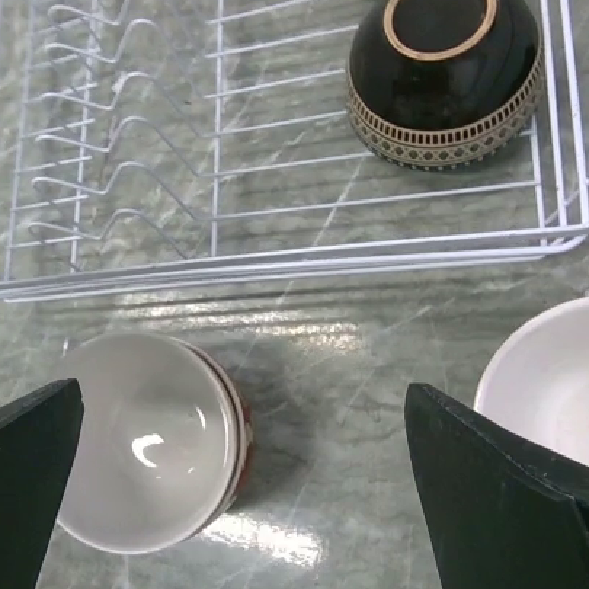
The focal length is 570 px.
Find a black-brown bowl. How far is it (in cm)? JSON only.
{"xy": [445, 67], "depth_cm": 27.8}
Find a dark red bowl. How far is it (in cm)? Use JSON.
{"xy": [237, 458], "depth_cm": 29.6}
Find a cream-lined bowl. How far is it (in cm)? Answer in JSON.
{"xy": [147, 441], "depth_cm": 35.8}
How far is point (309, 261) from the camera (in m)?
0.363
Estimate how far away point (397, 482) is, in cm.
33.1
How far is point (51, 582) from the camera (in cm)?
39.9
